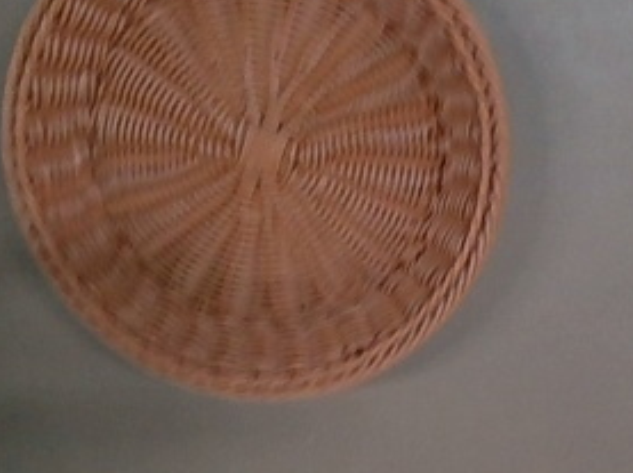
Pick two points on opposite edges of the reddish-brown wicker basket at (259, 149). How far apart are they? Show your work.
Actual span ≈ 28.8 cm
Edges: (5, 139), (506, 139)
Span in the image = 506 - 5 = 501 px
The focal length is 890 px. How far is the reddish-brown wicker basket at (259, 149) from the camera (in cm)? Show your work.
Depth = focal length × actual span / span in the image = 890 × 28.8 / 501 = 51.2 cm
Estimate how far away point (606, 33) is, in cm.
55.1
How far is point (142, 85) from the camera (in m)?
0.542
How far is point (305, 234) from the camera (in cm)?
56.9
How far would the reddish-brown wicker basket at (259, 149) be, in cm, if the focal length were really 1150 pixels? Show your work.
Depth = focal length × actual span / span in the image = 1150 × 28.8 / 501 = 66.1 cm
